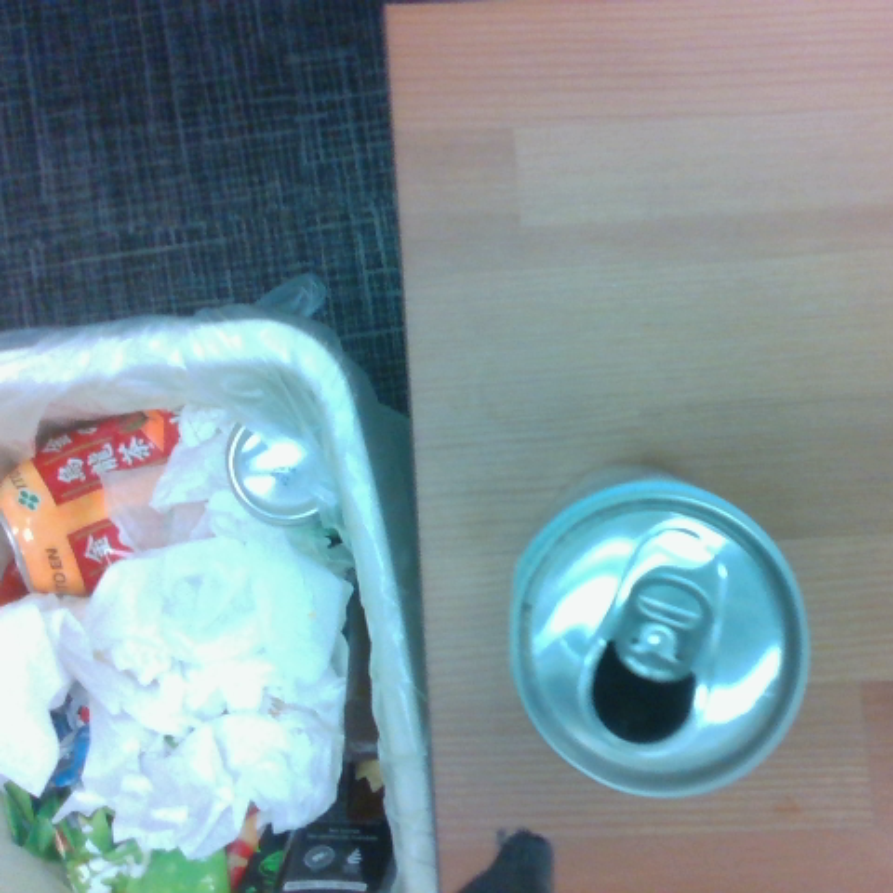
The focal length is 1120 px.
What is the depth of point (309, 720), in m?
0.516
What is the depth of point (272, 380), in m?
0.431
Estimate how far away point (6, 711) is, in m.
0.500
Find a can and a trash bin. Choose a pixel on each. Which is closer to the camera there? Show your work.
Can: pixel (663, 633), depth: about 19.7 cm
Trash bin: pixel (266, 363), depth: about 42.7 cm
Compare the depths: 19.7 < 42.7
Answer: can
